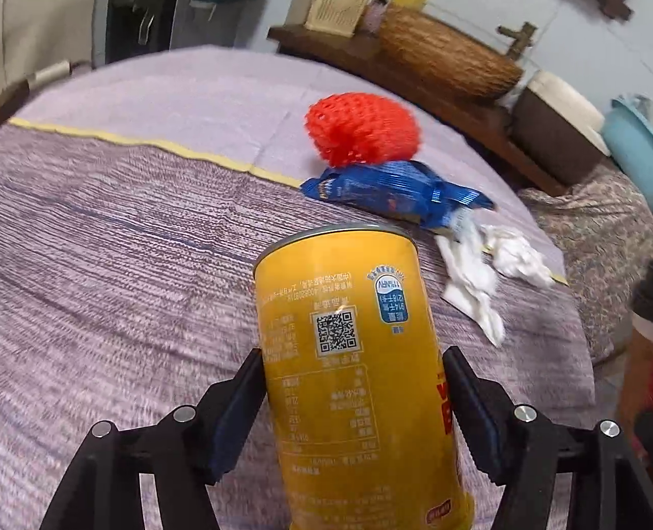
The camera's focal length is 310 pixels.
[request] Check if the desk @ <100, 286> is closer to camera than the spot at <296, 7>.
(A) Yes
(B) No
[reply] (A)
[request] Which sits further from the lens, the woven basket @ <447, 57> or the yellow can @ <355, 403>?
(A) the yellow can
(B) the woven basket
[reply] (B)
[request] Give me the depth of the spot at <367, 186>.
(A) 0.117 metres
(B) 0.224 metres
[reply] (B)
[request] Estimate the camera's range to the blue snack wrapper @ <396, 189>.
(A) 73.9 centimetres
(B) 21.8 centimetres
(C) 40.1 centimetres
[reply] (B)
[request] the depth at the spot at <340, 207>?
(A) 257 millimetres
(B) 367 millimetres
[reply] (A)
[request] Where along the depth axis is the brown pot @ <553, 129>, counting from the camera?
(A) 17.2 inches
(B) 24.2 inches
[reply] (A)
